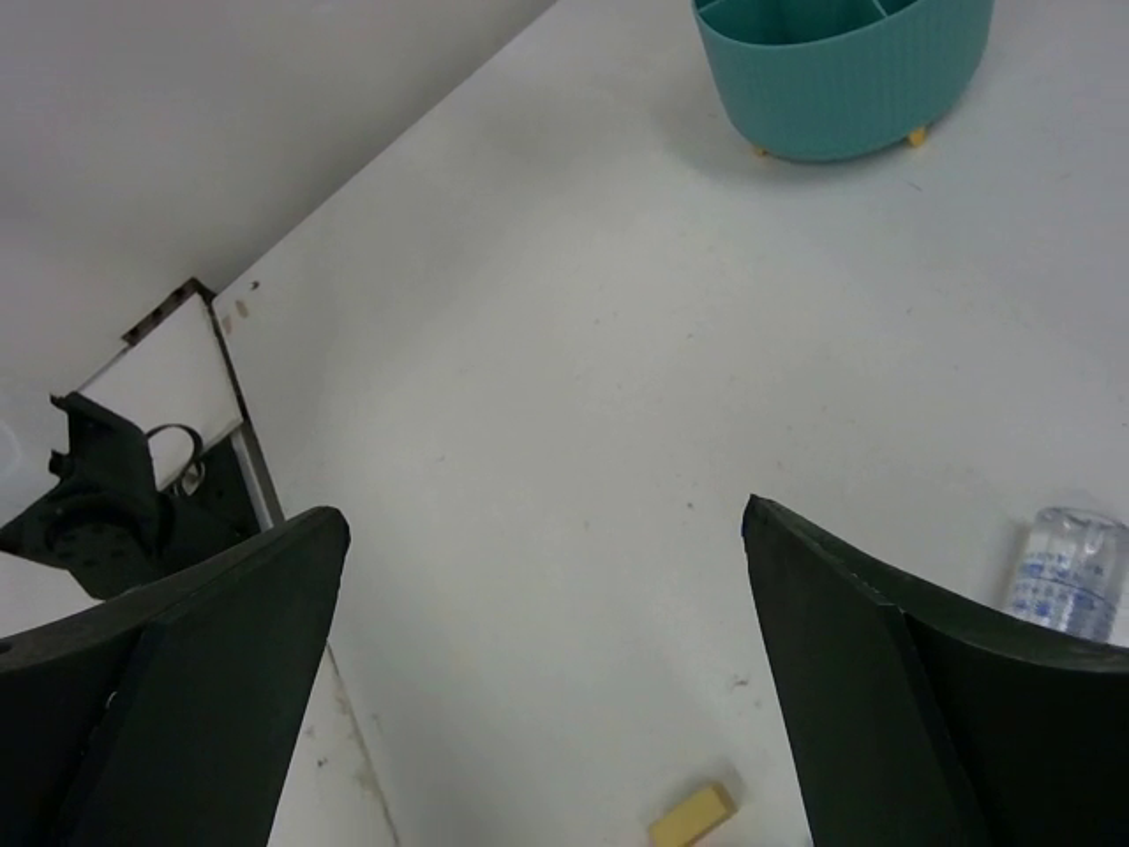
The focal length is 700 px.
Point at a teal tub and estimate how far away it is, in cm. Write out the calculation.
Position in the image: (824, 80)
Edges: (715, 80), (969, 80)
Size in pixels = 969 - 715 = 254 px
Physical size ≈ 13.1 cm
Distance = focal length · physical size / size in pixels = 700 · 13.1 / 254 = 36.1 cm
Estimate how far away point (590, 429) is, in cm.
39.9
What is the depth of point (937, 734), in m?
0.072
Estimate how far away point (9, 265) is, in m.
0.577
